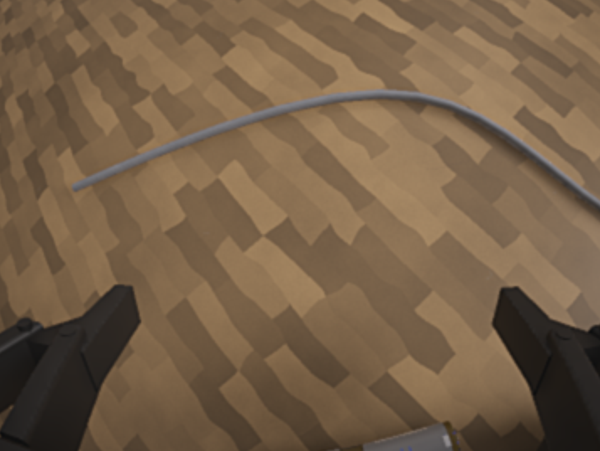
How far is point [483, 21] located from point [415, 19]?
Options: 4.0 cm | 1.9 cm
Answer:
4.0 cm
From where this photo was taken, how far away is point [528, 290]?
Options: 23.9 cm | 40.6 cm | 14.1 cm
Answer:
14.1 cm
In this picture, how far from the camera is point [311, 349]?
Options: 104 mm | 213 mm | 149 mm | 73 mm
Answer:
149 mm
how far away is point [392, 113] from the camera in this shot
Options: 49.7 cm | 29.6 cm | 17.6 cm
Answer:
17.6 cm
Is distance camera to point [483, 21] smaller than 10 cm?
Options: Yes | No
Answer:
No
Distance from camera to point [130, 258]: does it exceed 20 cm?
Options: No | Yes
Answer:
No
